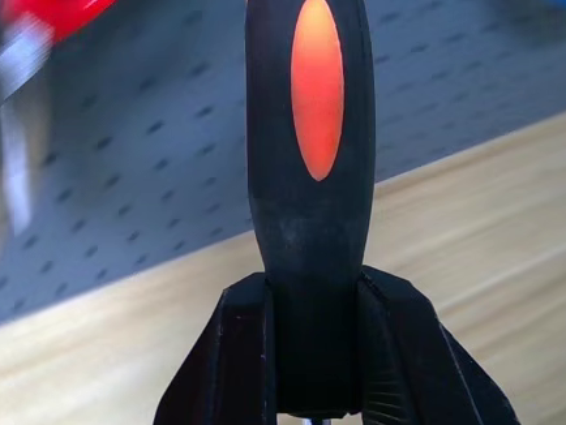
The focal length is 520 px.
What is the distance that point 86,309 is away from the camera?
11.77 inches

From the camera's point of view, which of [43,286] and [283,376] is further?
[43,286]

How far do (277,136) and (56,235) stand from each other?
0.208 meters

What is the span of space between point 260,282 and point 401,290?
2.5 cm

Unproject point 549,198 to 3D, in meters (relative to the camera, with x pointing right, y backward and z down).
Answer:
(0.189, -0.371, -0.010)

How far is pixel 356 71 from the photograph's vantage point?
9.0 centimetres

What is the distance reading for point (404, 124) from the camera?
1.104 feet

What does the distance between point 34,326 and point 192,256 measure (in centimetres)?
10.2

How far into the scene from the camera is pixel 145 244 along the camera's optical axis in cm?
30.0

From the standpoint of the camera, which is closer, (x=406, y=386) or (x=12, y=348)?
(x=406, y=386)

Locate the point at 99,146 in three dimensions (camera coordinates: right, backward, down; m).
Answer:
(-0.079, -0.220, -0.028)

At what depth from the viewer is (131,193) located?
0.260 meters

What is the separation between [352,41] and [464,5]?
205 millimetres

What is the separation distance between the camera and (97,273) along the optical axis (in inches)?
11.73

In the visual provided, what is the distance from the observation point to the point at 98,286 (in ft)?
1.006

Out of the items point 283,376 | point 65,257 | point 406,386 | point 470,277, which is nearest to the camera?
point 406,386

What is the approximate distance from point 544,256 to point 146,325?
25.9cm

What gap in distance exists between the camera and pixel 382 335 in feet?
0.246

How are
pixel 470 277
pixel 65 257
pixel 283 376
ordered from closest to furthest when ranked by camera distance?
1. pixel 283 376
2. pixel 65 257
3. pixel 470 277

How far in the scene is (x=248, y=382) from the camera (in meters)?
0.066

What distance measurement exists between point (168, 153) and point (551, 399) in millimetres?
247

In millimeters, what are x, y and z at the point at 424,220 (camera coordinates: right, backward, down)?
(95, -352, 6)

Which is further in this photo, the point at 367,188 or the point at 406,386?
the point at 367,188
